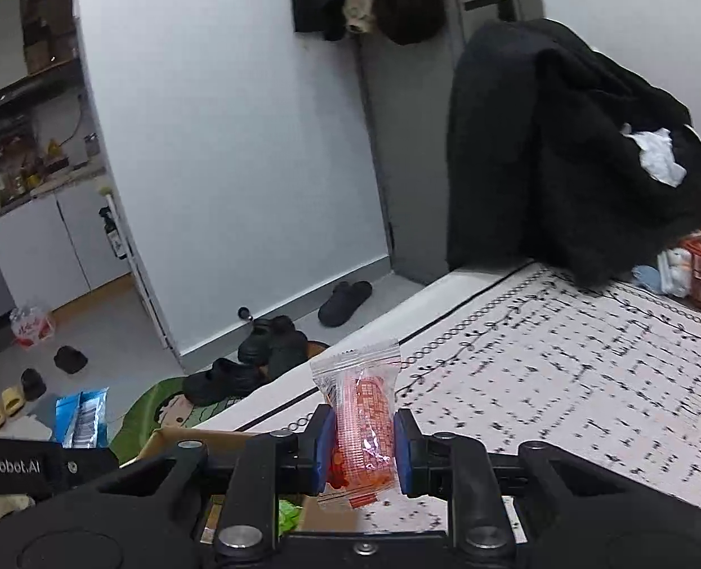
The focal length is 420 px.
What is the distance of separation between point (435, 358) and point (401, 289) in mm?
1197

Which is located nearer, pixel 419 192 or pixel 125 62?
pixel 125 62

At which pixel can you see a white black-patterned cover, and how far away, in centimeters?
(607,372), 35.6 centimeters

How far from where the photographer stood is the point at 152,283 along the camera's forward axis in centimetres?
124.9

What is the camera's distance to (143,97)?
1.070 metres

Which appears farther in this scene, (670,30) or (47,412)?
(47,412)

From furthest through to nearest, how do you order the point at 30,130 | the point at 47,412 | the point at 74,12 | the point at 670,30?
the point at 30,130 > the point at 47,412 > the point at 74,12 > the point at 670,30

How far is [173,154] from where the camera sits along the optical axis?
1.179 m

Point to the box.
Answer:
(168, 442)

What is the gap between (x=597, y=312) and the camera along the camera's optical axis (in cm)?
44.3

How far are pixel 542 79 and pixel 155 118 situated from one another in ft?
3.600

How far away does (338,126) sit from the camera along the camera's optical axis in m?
1.479

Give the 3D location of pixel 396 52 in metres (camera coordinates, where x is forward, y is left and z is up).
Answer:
(1.260, -0.148, 0.791)

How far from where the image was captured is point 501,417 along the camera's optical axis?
0.351 m

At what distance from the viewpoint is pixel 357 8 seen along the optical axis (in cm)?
107.2

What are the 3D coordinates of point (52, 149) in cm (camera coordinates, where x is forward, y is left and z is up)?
(215.8, 197.5, 93.1)

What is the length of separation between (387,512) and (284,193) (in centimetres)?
127.1

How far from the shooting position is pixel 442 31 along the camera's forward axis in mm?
1076

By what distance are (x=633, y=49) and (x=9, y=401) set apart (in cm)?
239.0
